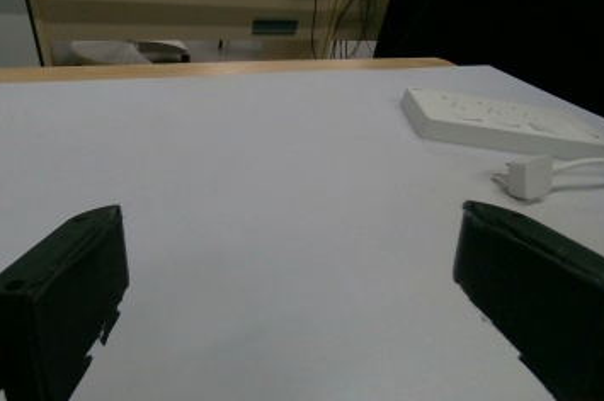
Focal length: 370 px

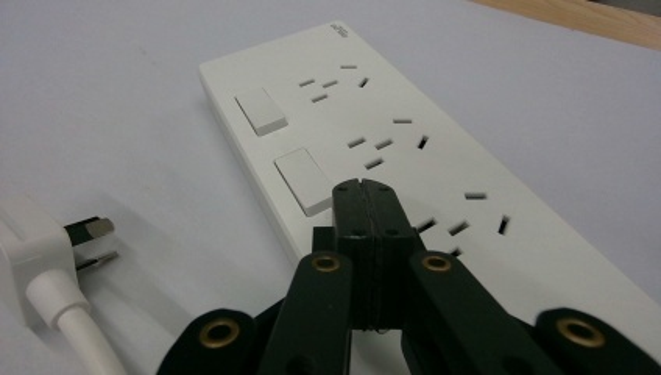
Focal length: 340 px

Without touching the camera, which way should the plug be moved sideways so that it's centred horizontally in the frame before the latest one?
left
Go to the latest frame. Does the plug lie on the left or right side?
left
